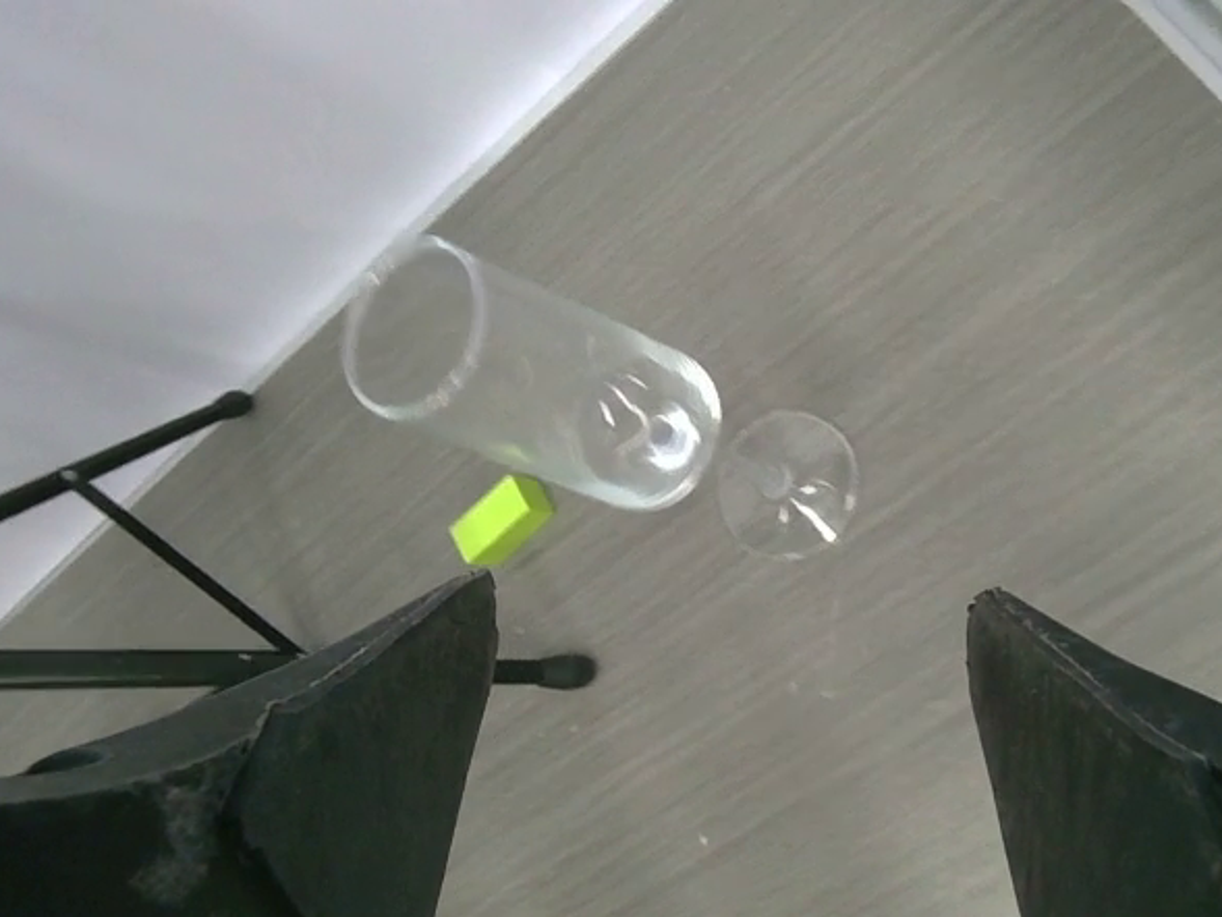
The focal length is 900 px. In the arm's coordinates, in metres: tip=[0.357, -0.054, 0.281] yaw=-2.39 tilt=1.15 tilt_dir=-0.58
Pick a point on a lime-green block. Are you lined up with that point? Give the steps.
Lime-green block: pixel (494, 528)
Where the gripper would land if lowered vertically: (1017, 658)
Error right in the image ≈ -0.263 m
Error up in the image ≈ 0.070 m
Image right, in the arm's axes = (cos(yaw), sin(yaw)) = (cos(-2.39), sin(-2.39)) = (-0.731, -0.683)
Image up, in the arm's axes = (-sin(yaw), cos(yaw)) = (0.683, -0.731)
Move = error right * image right + error up * image up = -0.263 * (-0.731, -0.683) + 0.070 * (0.683, -0.731) = (0.240, 0.128) m
Target = tip + move = (0.357, -0.054) + (0.240, 0.128) = (0.597, 0.074) m
Length of the move = sqrt(0.240^2 + 0.128^2) = 0.272 m
Lined up (within 0.02 m)? 0.272 >= 0.02, so no
